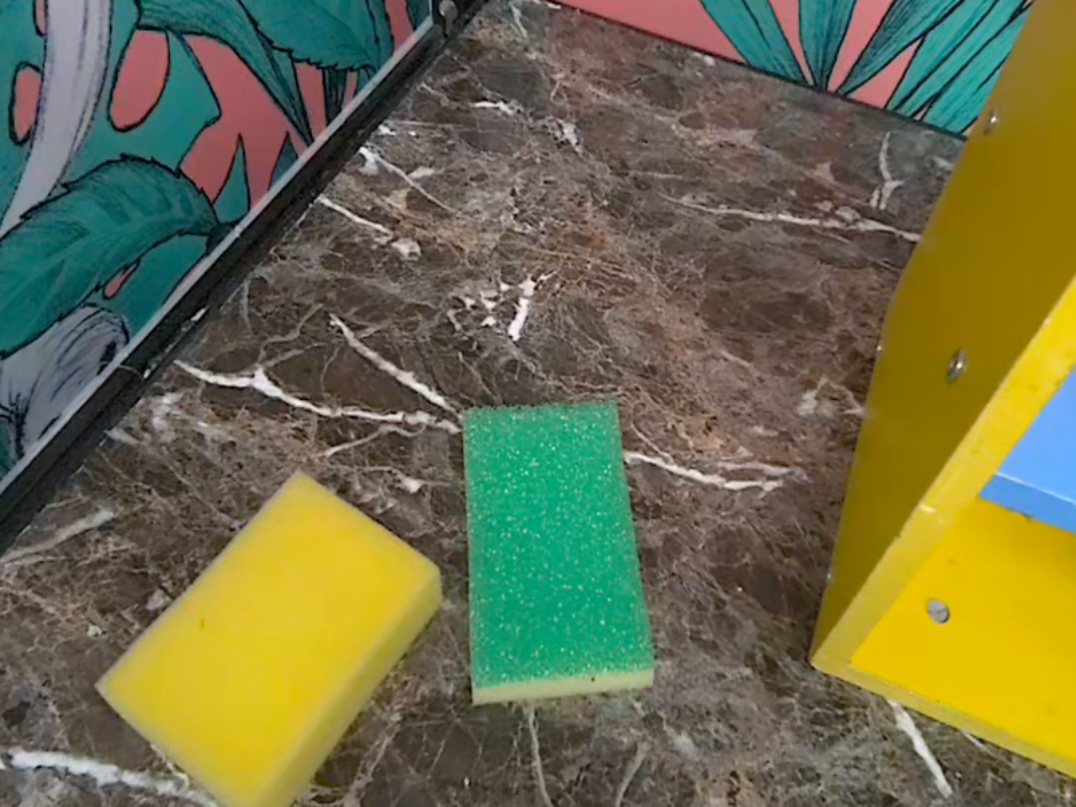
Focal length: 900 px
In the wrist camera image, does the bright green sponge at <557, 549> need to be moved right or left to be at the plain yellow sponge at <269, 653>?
Left.
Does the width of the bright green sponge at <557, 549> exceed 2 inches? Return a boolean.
True
